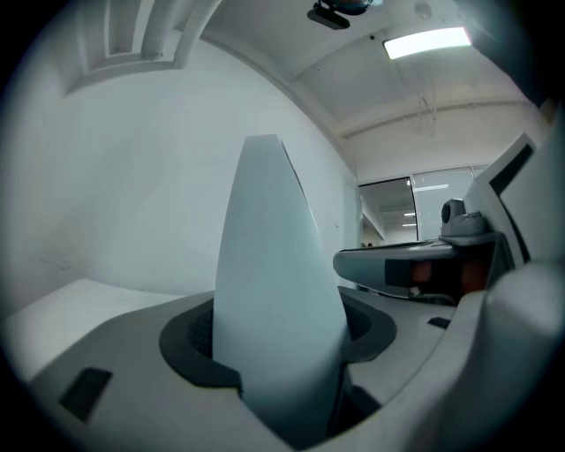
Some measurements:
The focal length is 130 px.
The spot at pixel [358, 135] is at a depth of 213.4cm.
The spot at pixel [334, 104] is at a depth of 161.3cm.
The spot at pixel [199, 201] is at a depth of 50.2cm.
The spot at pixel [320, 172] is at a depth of 123.7cm.
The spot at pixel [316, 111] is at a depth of 166.3cm.
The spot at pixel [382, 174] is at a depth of 185.3cm.
